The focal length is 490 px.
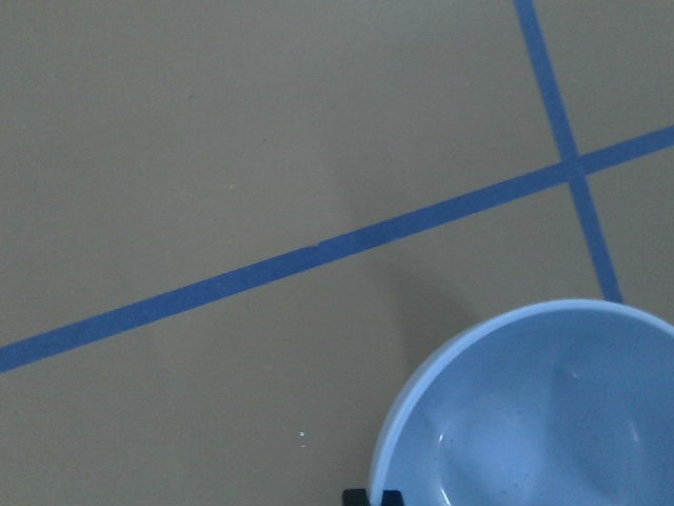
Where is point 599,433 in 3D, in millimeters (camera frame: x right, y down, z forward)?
(104, 71, 193)

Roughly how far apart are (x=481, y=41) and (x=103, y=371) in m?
0.23

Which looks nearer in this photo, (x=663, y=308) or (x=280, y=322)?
(x=280, y=322)

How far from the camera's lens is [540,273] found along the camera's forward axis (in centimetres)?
23.2

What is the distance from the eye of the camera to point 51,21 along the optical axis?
0.663ft

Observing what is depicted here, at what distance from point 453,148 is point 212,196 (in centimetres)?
11.2

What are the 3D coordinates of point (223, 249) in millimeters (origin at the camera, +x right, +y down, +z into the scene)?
(-49, -3, 210)

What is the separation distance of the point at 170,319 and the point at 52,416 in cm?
6.0

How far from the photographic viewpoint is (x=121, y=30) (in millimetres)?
207

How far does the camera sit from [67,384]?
198mm

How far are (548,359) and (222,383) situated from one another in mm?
133

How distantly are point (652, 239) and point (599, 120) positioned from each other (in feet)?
0.21

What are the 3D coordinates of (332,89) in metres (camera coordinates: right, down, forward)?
(-0.002, -0.075, 0.220)

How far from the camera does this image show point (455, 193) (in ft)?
0.75

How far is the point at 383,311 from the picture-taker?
0.719 ft

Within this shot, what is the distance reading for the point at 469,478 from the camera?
19.6cm

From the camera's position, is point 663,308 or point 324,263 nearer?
point 324,263

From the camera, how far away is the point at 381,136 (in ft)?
0.73

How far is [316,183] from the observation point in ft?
0.71
